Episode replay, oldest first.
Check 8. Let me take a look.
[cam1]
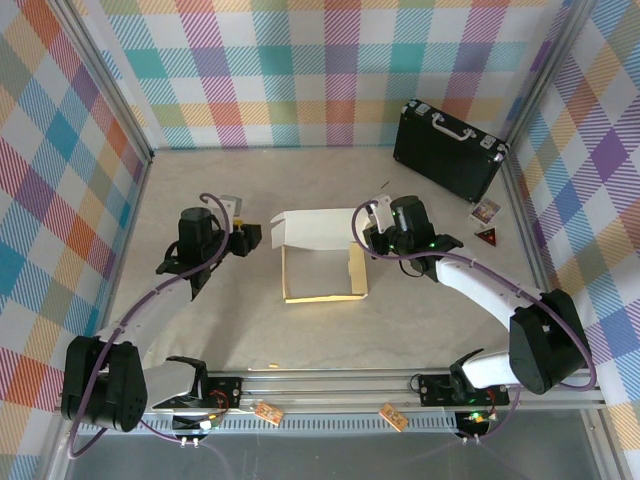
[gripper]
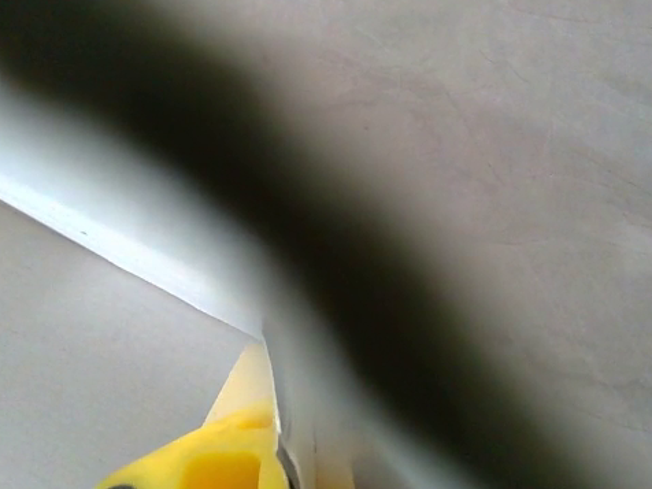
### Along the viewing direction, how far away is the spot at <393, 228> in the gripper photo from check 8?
25.8 cm

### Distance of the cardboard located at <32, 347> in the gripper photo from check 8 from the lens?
24.7 cm

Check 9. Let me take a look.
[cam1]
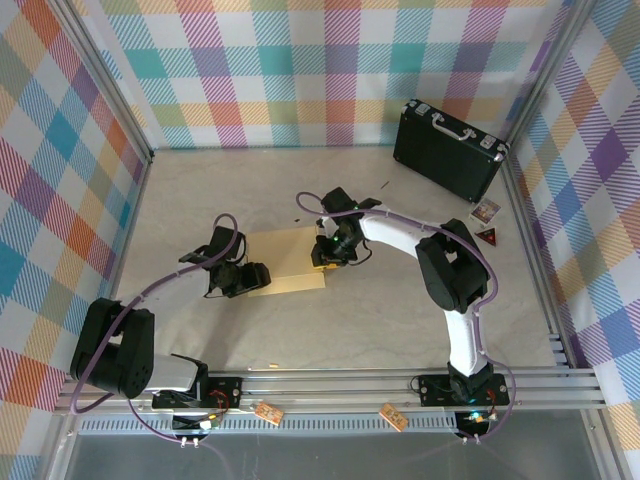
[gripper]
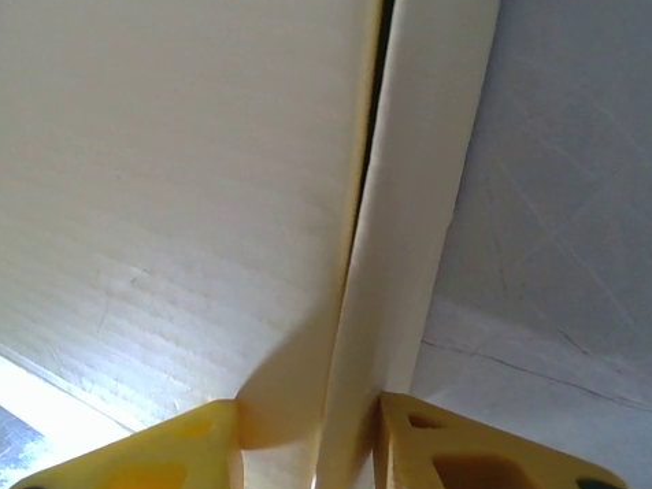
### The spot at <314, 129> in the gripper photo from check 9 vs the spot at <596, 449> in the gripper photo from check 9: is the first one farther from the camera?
no

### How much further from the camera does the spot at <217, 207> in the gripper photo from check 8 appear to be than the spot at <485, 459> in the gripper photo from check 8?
5.2 cm

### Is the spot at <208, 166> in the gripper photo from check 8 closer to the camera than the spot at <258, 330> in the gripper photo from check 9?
no

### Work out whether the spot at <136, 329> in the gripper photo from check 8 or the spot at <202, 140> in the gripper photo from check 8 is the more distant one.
the spot at <202, 140> in the gripper photo from check 8

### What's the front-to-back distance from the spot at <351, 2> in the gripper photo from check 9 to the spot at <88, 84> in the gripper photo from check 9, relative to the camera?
2.8 cm

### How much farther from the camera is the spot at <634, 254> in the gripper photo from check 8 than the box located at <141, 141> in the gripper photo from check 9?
14.4 cm

